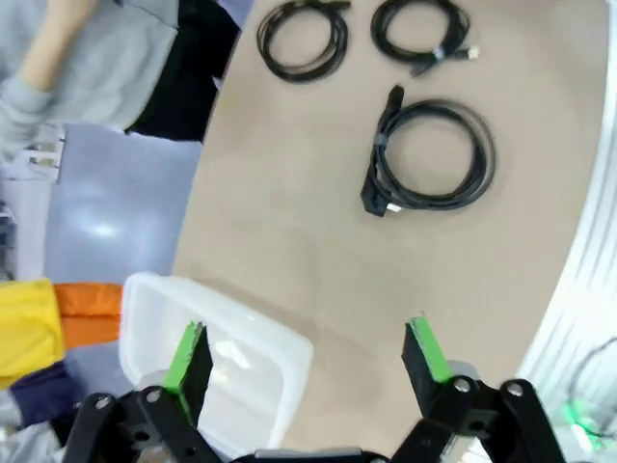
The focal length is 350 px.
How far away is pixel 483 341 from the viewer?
1.336 feet

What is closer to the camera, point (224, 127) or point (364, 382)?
point (364, 382)

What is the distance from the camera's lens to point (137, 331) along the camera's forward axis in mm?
566

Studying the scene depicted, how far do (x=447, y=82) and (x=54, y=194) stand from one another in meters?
3.40

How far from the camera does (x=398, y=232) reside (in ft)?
1.49

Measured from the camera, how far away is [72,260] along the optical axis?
248.4 centimetres

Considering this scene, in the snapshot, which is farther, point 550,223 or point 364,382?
point 364,382

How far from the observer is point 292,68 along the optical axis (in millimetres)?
509

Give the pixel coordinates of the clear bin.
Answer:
[232, 362]

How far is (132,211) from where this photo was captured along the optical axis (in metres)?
2.07

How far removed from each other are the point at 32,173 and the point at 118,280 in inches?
83.55

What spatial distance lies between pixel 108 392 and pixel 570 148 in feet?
10.38

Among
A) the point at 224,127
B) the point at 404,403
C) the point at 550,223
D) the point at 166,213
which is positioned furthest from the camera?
the point at 166,213

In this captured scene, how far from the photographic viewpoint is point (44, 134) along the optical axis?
2757mm

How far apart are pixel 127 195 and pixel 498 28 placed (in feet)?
7.38

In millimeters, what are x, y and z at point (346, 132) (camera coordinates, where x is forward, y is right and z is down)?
(478, 55, -150)

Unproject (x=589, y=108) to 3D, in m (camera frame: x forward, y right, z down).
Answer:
(0.328, 0.370, -0.171)

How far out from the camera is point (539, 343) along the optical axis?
0.49 metres
